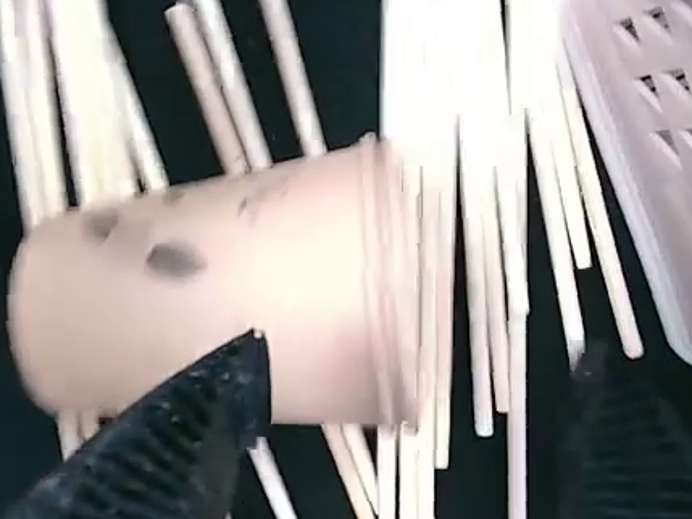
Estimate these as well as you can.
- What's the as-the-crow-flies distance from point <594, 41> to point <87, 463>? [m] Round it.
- Estimated: 0.18 m.
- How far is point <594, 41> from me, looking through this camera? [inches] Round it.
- Estimated at 8 in.
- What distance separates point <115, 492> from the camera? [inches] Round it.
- 4 in.
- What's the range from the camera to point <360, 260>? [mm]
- Looks like 167 mm.
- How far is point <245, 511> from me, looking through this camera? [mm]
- Depth: 246 mm.
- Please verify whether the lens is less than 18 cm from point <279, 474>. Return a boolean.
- false
